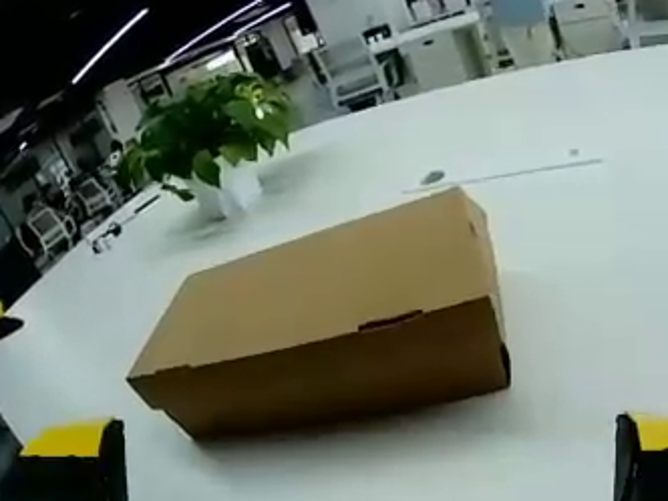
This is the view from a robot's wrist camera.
farther one between the box @ (335,316) and the spot at pixel (7,216)	The spot at pixel (7,216).
the box @ (335,316)–the spot at pixel (538,51) distance	2777 millimetres.
the spot at pixel (73,330) depth from viewpoint	767 millimetres.
the spot at pixel (83,246) depth (from camera)	1519 millimetres.
closest between the spot at pixel (264,67) and the spot at pixel (202,457)	The spot at pixel (202,457).
deeper object, the spot at pixel (477,240) vs the spot at pixel (538,51)	The spot at pixel (538,51).
